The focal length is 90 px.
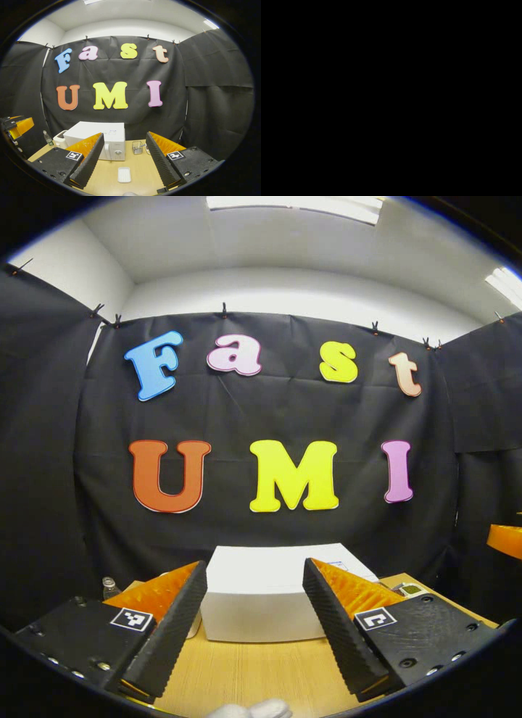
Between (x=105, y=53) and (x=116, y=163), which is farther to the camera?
(x=105, y=53)

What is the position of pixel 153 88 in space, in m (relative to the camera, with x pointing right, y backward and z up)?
(0.249, -0.906, 0.117)

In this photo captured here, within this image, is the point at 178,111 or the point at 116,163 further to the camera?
the point at 178,111

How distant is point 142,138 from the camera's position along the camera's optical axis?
910mm

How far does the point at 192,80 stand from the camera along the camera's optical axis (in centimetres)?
83.2

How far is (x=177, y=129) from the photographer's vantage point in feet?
3.113

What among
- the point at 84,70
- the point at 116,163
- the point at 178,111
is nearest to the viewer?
the point at 116,163

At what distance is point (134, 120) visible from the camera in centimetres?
89.6

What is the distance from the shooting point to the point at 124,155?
0.435 meters

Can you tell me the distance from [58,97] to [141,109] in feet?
3.201

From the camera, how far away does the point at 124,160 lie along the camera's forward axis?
440 mm

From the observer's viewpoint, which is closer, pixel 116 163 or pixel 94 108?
pixel 116 163

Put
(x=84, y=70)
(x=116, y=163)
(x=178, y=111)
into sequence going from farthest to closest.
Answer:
1. (x=178, y=111)
2. (x=84, y=70)
3. (x=116, y=163)

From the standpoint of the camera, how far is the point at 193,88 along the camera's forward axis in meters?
0.828

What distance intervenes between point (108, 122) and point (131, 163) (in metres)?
0.558

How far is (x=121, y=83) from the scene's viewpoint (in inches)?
35.74

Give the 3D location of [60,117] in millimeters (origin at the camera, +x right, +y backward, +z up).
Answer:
(-830, -770, -262)

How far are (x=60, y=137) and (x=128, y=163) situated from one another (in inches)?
22.72

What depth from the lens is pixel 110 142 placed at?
0.417 metres

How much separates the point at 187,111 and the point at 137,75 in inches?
31.35

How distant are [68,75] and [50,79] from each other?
0.312m

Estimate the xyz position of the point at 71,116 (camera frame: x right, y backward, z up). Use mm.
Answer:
(-657, -789, -231)

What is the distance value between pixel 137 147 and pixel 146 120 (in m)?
0.380
